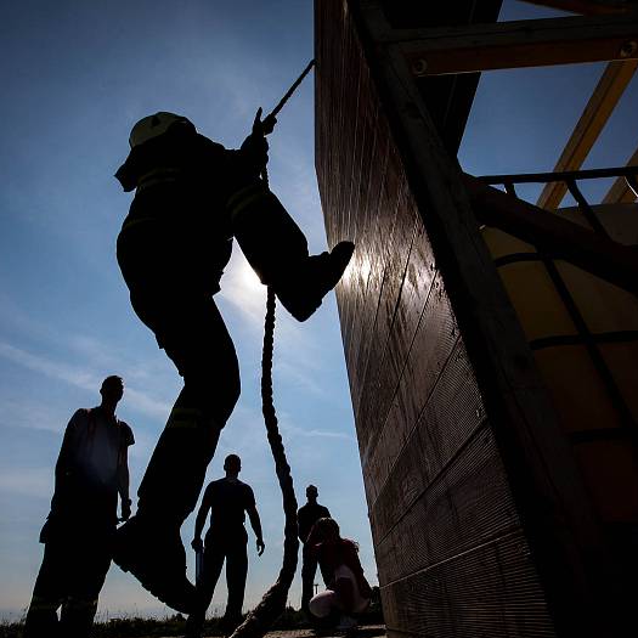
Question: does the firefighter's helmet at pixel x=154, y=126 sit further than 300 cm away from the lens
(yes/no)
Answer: No.

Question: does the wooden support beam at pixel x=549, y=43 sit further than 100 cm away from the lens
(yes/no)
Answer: Yes.

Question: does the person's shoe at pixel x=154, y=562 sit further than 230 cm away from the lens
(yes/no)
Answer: No.

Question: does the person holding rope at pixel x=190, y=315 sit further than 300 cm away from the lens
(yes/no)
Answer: No.

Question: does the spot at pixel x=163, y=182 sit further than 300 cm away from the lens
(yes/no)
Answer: No.

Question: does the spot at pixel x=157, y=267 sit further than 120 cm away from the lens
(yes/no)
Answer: Yes.

